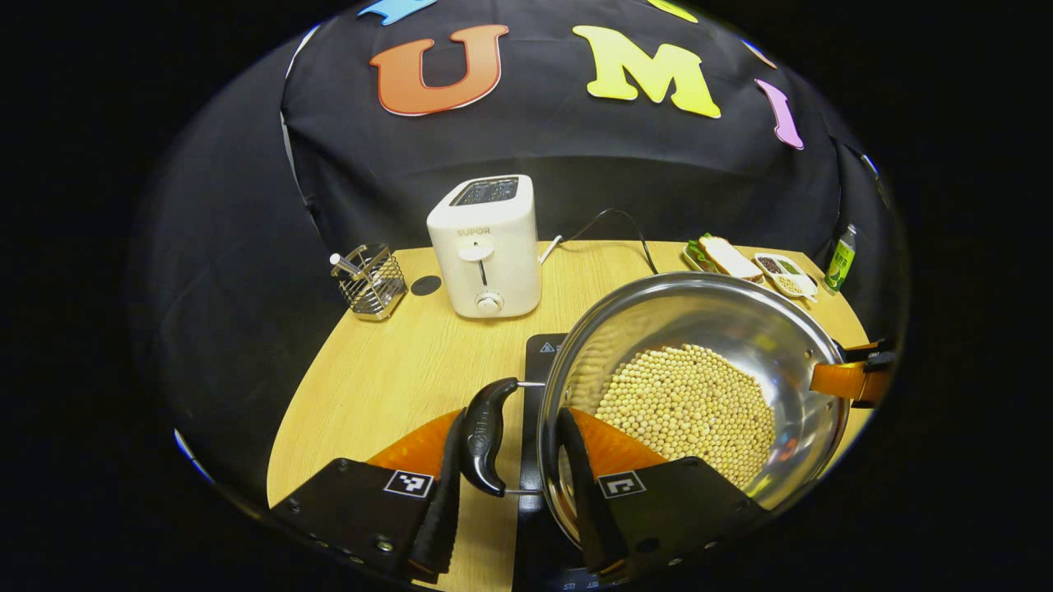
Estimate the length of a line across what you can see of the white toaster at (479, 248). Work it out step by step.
Actual span ≈ 10.9 cm
Edge pixels: (435, 252), (536, 243)
Apparent span = sqrt((536 - 435)^2 + (252 - 243)^2) = 101 px
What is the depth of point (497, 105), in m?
0.360
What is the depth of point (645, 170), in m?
0.439
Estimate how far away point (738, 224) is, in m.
0.497
